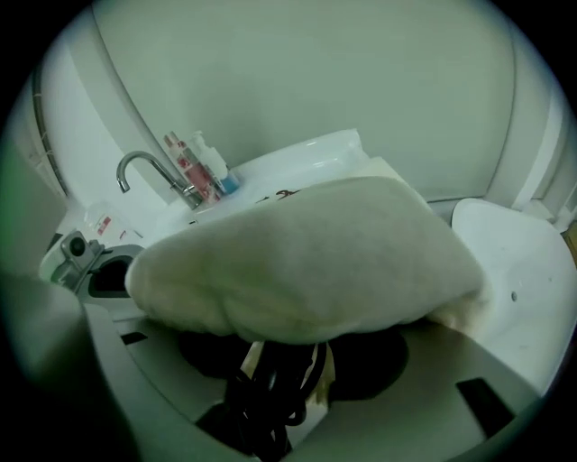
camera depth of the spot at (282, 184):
31.9 centimeters.
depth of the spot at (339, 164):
27.3 centimeters.
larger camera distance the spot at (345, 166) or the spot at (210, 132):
The spot at (210, 132).
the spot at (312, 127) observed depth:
35.9 centimeters.
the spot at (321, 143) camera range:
28.2 centimeters.
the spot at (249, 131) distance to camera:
38.9 centimeters.
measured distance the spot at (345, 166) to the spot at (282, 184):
14.9 centimeters.
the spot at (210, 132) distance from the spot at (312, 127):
36.3 centimeters.
